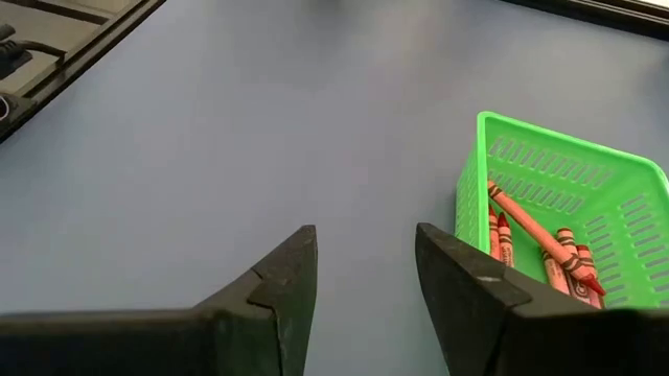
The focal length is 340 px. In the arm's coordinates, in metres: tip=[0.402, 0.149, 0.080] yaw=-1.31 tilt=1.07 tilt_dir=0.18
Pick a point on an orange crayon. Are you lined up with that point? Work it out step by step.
Orange crayon: pixel (570, 262)
Spot straight below the gripper: (331, 330)
Error right in the picture: about 0.138 m
Error up in the picture: about 0.038 m
Picture right, in the arm's axes = (cos(yaw), sin(yaw)) = (cos(-1.31), sin(-1.31)) = (0.258, -0.966)
Picture up, in the arm's axes = (-sin(yaw), cos(yaw)) = (0.966, 0.258)
Move = error right * picture right + error up * picture up = 0.138 * (0.258, -0.966) + 0.038 * (0.966, 0.258) = (0.072, -0.124) m
New position = tip + move = (0.402, 0.149) + (0.072, -0.124) = (0.474, 0.025) m
Distance to move = sqrt(0.072^2 + (-0.124)^2) = 0.143 m
Lined up (within 0.02 m)? 0.143 >= 0.02, so no
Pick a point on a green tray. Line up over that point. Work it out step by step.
Green tray: pixel (589, 188)
Spot straight below the gripper: (331, 330)
Error right in the picture: about 0.165 m
Error up in the picture: about 0.085 m
Picture right, in the arm's axes = (cos(yaw), sin(yaw)) = (cos(-1.31), sin(-1.31)) = (0.258, -0.966)
Picture up, in the arm's axes = (-sin(yaw), cos(yaw)) = (0.966, 0.258)
Move = error right * picture right + error up * picture up = 0.165 * (0.258, -0.966) + 0.085 * (0.966, 0.258) = (0.125, -0.137) m
New position = tip + move = (0.402, 0.149) + (0.125, -0.137) = (0.527, 0.012) m
Distance to move = sqrt(0.125^2 + (-0.137)^2) = 0.185 m
Already lined up (within 0.02 m)? 0.185 >= 0.02, so no
